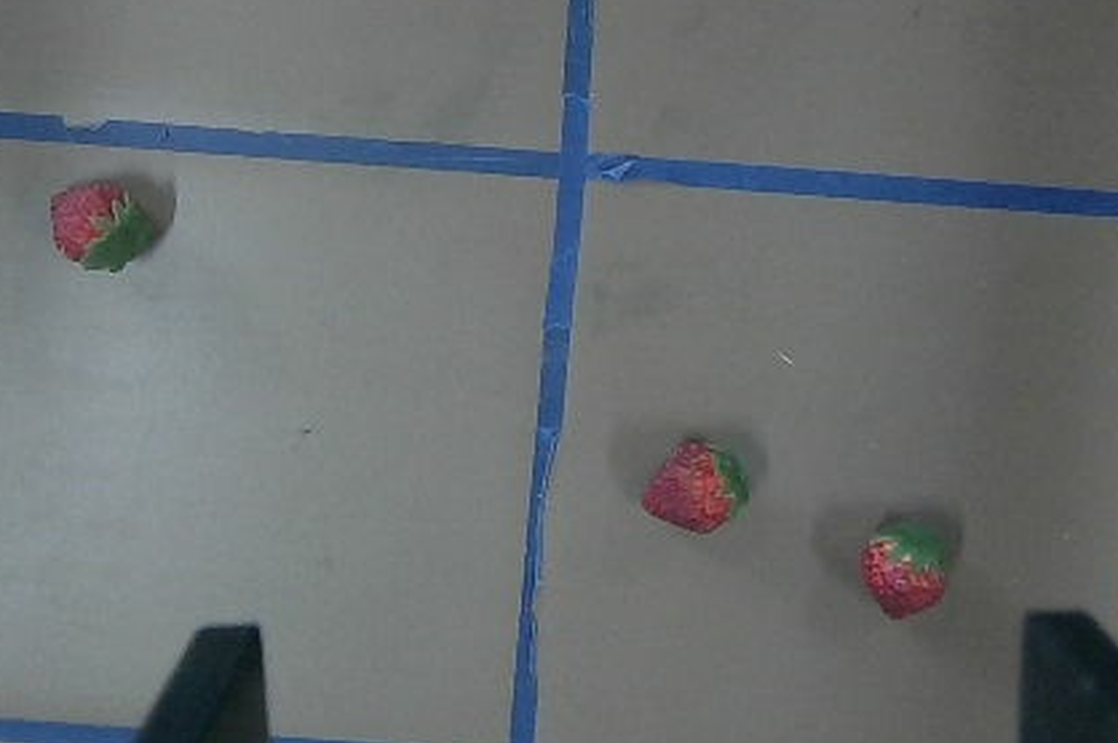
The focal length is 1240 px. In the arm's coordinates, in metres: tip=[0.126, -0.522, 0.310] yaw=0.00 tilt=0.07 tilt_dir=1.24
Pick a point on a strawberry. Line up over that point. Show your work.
Strawberry: at (694, 493)
Where the gripper would land: (565, 321)
Offset right in the picture: about 0.044 m
Offset up in the picture: about -0.060 m
Picture right, in the arm's axes = (cos(yaw), sin(yaw)) = (cos(0.00), sin(0.00)) = (1.000, 0.000)
Picture up, in the arm's axes = (-sin(yaw), cos(yaw)) = (0.000, 1.000)
Move = offset right * picture right + offset up * picture up = 0.044 * (1.000, 0.000) + (-0.060) * (0.000, 1.000) = (0.044, -0.060) m
Target = tip + move = (0.126, -0.522) + (0.044, -0.060) = (0.170, -0.582) m
Length of the move = sqrt(0.044^2 + (-0.060)^2) = 0.074 m
Lined up to begin with (within 0.02 m)? 0.074 >= 0.02, so no
